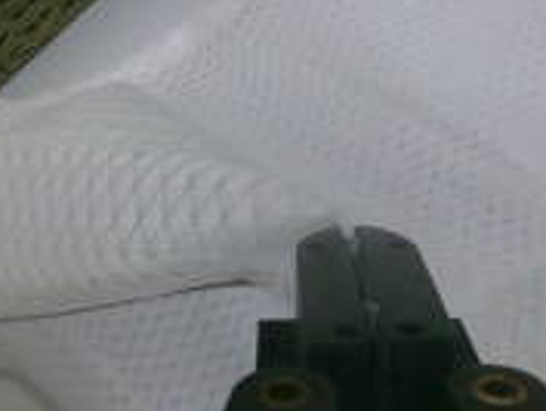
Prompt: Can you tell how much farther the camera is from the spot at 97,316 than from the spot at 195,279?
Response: 113 millimetres

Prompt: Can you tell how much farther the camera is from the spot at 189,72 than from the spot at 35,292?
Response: 158 millimetres

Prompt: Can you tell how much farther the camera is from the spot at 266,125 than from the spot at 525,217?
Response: 49 millimetres

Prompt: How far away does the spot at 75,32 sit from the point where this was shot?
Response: 348 millimetres

